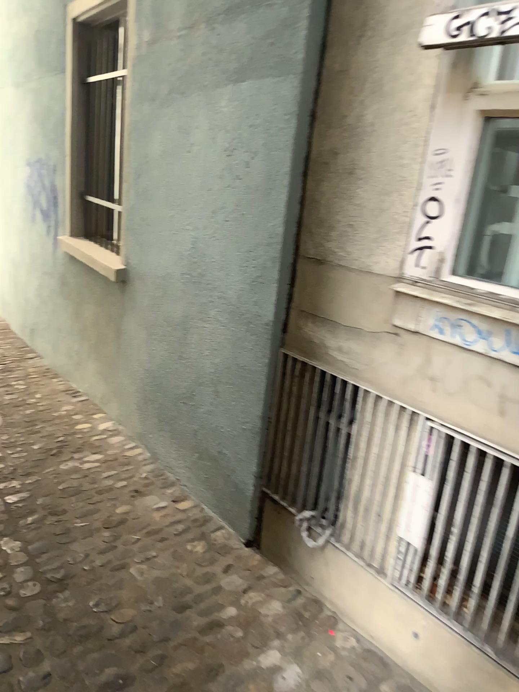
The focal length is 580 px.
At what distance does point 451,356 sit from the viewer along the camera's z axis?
5.42ft

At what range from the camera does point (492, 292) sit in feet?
4.96

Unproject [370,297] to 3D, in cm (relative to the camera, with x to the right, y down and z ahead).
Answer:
(36, -13, 188)

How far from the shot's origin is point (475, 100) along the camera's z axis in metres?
1.56

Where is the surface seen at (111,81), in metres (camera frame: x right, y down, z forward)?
(-1.07, -1.86, 4.16)

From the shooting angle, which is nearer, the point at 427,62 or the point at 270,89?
the point at 427,62

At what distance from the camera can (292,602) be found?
216 cm

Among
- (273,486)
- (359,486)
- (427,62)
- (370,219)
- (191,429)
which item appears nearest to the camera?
(427,62)

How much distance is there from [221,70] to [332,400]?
1.43m

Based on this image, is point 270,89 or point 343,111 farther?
point 270,89

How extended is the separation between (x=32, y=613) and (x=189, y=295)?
1485 mm

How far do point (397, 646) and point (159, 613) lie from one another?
840 mm

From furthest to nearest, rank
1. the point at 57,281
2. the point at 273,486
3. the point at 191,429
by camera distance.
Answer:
the point at 57,281
the point at 191,429
the point at 273,486

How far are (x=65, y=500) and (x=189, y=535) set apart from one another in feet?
2.25

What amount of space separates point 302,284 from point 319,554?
1009mm

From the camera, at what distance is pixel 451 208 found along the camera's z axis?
1.61m

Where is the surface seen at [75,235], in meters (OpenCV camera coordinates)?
(-1.43, -0.81, 4.51)

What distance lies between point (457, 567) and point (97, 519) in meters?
1.58

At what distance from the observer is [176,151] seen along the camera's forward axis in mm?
2863

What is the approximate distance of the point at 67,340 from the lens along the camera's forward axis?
457cm

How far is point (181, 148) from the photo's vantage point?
2803 mm

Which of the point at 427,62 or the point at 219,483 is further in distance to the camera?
the point at 219,483

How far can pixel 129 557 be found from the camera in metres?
2.40
